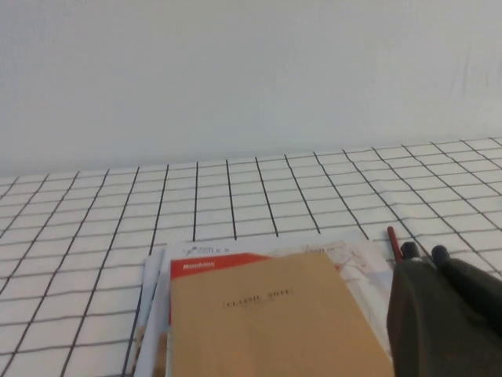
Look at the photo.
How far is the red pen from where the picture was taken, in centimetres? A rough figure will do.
51 centimetres.
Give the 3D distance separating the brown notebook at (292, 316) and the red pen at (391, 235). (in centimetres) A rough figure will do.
21 centimetres.
